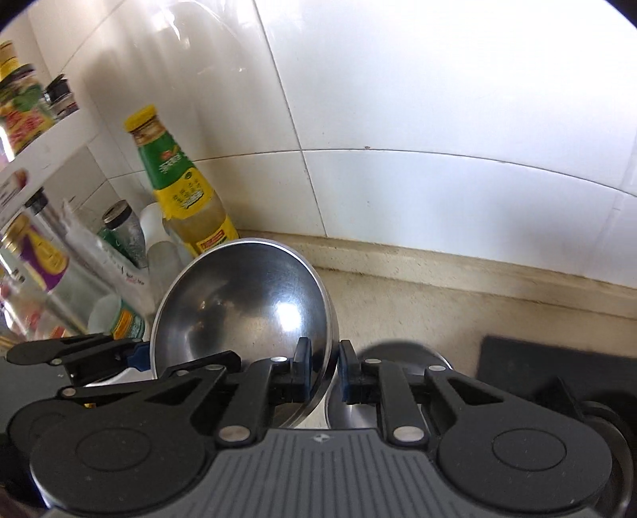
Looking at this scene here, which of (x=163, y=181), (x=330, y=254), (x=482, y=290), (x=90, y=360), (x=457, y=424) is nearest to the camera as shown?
(x=457, y=424)

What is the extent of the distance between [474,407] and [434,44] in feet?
0.740

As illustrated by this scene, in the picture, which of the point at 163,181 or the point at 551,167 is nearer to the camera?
the point at 551,167

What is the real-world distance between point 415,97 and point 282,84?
11.7 cm

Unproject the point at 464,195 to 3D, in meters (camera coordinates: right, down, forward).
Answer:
(0.134, -0.077, 0.249)

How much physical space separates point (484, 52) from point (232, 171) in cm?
29.7

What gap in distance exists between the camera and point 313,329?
6.02 inches

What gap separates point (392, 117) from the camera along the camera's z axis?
0.218 meters

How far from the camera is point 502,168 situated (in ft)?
0.692

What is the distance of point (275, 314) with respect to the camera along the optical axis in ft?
0.550

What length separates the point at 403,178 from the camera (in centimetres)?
26.3

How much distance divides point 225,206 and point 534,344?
0.422m

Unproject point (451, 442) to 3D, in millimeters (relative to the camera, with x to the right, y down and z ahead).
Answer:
(27, 34, 51)

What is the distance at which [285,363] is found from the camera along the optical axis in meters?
0.101

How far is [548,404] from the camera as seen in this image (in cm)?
18.4

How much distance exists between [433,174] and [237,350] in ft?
0.718

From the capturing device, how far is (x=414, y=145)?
23.2cm

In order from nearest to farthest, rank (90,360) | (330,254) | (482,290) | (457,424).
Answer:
(457,424)
(90,360)
(482,290)
(330,254)

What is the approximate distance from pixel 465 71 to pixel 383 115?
81 millimetres

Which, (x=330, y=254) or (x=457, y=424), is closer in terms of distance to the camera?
(x=457, y=424)

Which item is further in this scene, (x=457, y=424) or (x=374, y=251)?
(x=374, y=251)

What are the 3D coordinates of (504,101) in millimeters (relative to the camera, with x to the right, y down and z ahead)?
(139, -135, 166)

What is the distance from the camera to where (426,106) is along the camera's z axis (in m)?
0.199
